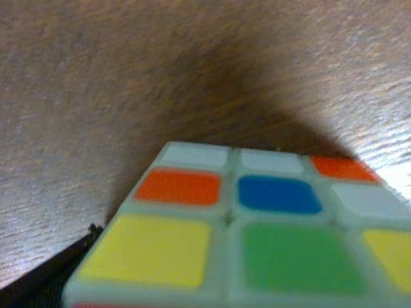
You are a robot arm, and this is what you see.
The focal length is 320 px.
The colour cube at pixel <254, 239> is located 4.8 centimetres from the end effector's fingertips.
